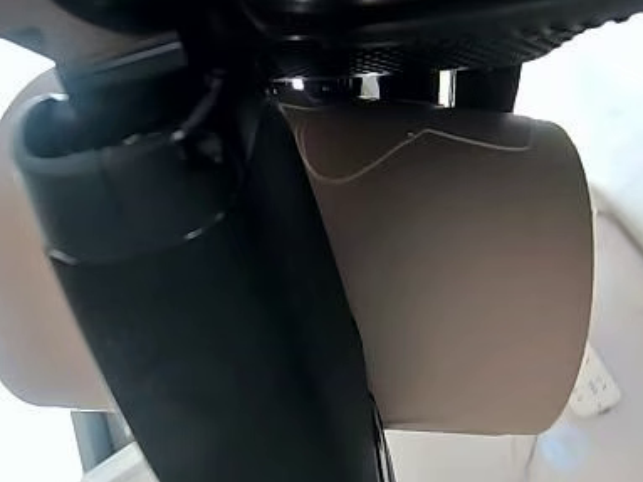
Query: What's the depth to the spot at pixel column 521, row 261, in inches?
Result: 3.4 in.
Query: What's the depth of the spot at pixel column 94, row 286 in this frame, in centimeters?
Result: It's roughly 5.9 cm from the lens.
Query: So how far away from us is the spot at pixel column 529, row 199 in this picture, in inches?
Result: That's 3.4 in.
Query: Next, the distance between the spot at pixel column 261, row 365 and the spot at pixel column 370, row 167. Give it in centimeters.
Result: I'd say 3.9 cm.
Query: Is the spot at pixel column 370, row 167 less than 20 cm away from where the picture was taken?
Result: Yes
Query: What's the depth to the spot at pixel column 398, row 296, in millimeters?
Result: Approximately 84 mm.
